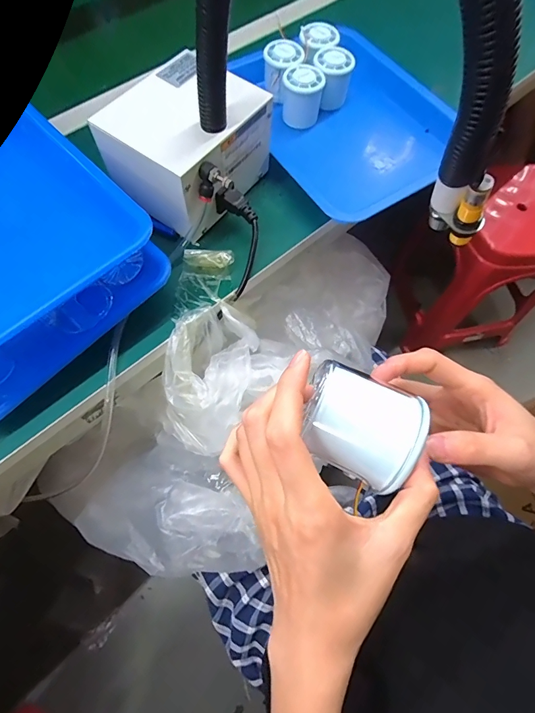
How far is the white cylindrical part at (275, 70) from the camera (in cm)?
54.5
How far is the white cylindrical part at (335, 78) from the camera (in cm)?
54.2
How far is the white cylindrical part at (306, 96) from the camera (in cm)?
53.0
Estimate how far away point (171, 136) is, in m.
0.396
